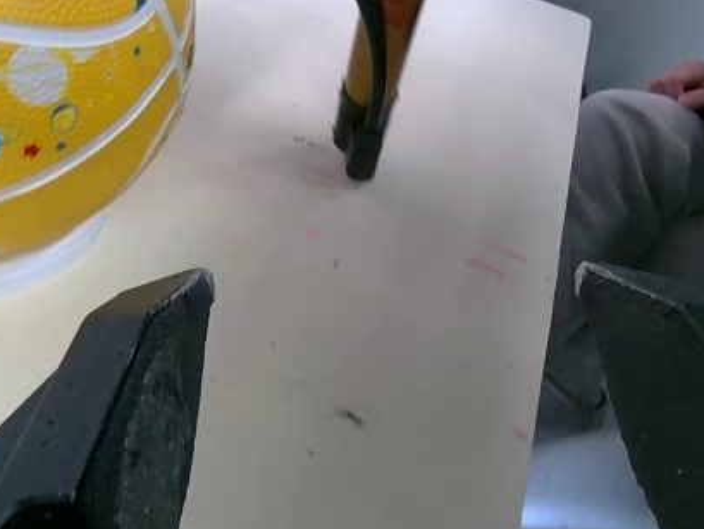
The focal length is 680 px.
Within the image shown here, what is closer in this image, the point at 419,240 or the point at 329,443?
the point at 329,443

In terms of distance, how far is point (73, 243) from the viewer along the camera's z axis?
264 mm

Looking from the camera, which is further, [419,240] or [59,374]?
[419,240]

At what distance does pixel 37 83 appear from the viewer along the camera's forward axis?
0.17 m

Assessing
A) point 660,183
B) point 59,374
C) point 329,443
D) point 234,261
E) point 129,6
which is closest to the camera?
point 59,374

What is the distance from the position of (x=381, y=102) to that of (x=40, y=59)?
0.15 m

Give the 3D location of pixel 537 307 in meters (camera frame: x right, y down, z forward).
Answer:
(0.086, 0.020, 0.319)

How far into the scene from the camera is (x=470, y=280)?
32.0cm

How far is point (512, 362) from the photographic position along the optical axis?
288mm

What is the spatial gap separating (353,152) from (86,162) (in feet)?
0.49

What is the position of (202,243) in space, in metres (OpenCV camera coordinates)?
(-0.063, -0.009, 0.286)

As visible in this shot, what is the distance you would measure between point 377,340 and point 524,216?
141mm

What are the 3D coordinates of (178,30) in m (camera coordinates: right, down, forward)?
(-0.056, -0.076, 0.214)

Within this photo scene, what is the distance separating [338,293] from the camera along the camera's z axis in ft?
0.94

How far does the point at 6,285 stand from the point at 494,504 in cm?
18.9

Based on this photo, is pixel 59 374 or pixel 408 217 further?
pixel 408 217

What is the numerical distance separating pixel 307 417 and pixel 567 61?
55.6 cm

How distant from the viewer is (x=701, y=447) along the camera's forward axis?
0.07 m

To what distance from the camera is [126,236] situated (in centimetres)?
27.8

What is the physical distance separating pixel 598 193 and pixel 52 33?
0.77m

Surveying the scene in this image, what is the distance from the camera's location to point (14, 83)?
16.8 centimetres

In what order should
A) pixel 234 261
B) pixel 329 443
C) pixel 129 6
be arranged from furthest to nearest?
pixel 234 261, pixel 329 443, pixel 129 6

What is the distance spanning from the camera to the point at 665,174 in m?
0.82
